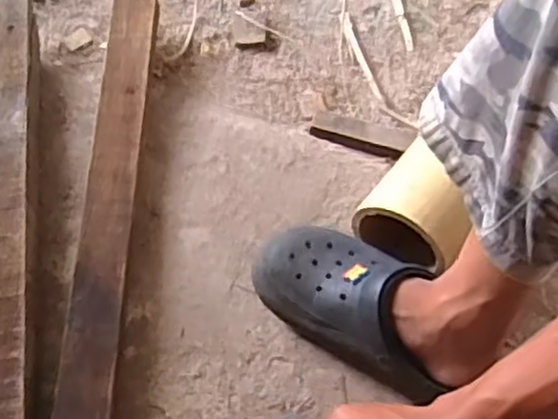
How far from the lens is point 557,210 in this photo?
0.560 m

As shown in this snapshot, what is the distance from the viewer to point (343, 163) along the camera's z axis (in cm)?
88.9

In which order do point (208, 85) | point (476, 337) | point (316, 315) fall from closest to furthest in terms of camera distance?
point (476, 337)
point (316, 315)
point (208, 85)

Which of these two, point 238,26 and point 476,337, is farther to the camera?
point 238,26

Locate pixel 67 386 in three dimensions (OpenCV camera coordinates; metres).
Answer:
(-0.216, 0.180, 0.685)

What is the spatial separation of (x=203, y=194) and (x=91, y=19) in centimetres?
35.3

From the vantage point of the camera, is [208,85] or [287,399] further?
[208,85]

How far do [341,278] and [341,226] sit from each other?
12.0 centimetres

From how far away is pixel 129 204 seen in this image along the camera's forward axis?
0.794 metres

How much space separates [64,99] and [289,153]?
0.992ft

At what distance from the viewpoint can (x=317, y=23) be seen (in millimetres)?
1021

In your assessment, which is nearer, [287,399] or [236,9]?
[287,399]

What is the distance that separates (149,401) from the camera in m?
0.736

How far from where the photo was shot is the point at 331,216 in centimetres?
85.1

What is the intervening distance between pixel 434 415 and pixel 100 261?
39.9cm

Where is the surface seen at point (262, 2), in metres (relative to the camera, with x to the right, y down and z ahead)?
(-0.027, -0.293, 1.029)

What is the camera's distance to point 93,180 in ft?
2.692

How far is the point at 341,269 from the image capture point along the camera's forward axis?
743 millimetres

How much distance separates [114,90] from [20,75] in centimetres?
12.1

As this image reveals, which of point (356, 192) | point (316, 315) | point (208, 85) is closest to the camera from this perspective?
point (316, 315)

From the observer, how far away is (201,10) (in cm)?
102.8

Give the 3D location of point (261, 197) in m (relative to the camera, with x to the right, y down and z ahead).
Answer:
(-0.023, -0.014, 0.856)

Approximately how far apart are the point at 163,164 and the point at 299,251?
22.6 cm
